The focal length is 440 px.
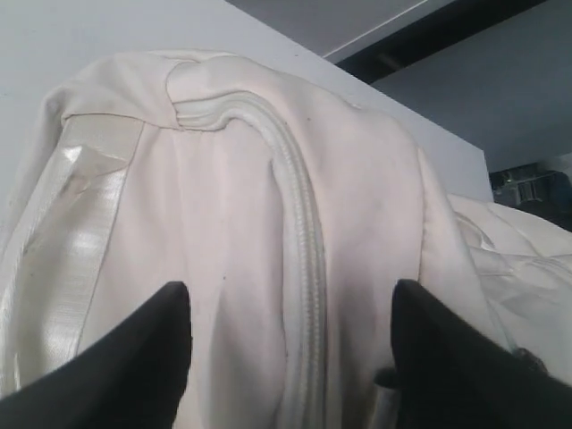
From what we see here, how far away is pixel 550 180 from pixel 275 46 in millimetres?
2110

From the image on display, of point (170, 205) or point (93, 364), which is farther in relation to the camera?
point (170, 205)

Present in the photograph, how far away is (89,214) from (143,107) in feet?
0.27

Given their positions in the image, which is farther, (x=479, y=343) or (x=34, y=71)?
(x=34, y=71)

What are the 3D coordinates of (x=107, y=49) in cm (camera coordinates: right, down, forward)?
(-12.8, -10.5, 32.1)

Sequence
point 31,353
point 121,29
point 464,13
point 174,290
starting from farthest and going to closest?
point 464,13
point 121,29
point 31,353
point 174,290

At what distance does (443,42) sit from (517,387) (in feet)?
3.97

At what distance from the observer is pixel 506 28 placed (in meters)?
1.08

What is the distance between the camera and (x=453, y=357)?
7.9cm

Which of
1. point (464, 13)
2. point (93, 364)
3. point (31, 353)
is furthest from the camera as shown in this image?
point (464, 13)

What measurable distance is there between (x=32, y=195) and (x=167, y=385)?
0.19 metres

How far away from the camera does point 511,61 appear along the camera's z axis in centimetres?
121.6

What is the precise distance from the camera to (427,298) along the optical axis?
0.10 m

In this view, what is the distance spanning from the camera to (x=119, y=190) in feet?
0.92

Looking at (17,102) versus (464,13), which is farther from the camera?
(464,13)

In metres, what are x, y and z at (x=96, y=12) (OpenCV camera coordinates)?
(-0.138, -0.133, 0.325)

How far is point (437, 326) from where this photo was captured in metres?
0.09

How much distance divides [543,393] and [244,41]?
437 millimetres

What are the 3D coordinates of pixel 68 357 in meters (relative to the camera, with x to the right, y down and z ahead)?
(-0.114, 0.085, 0.233)

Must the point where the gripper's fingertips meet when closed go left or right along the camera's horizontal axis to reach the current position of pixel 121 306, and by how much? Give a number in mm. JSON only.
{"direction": "left", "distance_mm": 96}

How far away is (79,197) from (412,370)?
22.6 cm

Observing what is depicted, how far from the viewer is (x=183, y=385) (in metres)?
0.11

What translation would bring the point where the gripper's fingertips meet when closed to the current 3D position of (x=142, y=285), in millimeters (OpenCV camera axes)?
(-87, 23, 145)

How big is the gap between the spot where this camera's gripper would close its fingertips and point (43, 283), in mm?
178

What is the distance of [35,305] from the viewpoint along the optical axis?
23.3 centimetres

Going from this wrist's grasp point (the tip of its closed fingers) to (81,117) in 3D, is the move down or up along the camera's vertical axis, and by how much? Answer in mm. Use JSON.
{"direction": "up", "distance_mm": 81}

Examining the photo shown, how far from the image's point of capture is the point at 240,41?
1.469 ft
